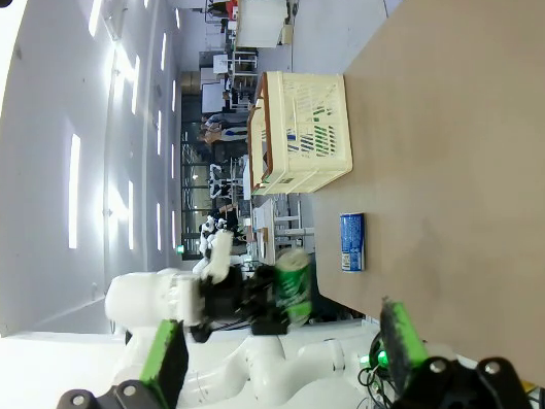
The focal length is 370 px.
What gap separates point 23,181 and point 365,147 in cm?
241.9

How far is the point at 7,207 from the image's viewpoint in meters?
2.02

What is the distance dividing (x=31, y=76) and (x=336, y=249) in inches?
100.65

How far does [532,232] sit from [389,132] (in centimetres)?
38.0

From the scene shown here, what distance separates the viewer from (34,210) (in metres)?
2.35

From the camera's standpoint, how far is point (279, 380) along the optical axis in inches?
34.05

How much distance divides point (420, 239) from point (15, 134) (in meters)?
2.59

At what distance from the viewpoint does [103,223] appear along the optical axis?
3.64m

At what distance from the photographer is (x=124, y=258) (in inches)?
162.38

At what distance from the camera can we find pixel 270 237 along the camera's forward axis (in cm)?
311.6

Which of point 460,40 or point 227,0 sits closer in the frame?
point 460,40

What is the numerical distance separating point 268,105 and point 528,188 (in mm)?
615

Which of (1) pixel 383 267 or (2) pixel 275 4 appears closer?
(1) pixel 383 267

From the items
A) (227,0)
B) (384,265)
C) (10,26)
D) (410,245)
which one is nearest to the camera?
(410,245)

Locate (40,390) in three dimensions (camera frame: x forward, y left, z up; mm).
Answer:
(1636, 1334, -1043)

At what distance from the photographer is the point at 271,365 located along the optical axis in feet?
2.89

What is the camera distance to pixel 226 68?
5317 millimetres

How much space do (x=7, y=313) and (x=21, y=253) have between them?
0.44 m

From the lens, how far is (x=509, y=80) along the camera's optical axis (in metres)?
0.36

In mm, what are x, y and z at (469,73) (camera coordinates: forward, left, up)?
(432, -263, 179)

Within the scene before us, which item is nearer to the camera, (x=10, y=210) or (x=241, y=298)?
(x=241, y=298)

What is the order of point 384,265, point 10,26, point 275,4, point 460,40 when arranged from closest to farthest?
point 460,40
point 384,265
point 10,26
point 275,4

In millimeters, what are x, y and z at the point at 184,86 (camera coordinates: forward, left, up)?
(5273, 1316, 1770)
